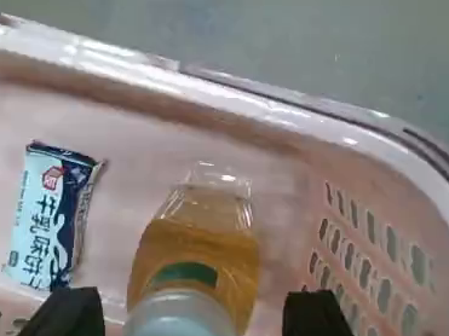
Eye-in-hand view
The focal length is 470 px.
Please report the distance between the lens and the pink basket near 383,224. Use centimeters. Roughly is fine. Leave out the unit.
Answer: 20
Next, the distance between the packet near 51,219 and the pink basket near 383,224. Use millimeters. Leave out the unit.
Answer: 195
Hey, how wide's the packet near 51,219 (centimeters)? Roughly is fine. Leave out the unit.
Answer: 4
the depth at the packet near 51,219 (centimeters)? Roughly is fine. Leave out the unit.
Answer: 29
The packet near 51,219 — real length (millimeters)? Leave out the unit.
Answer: 88
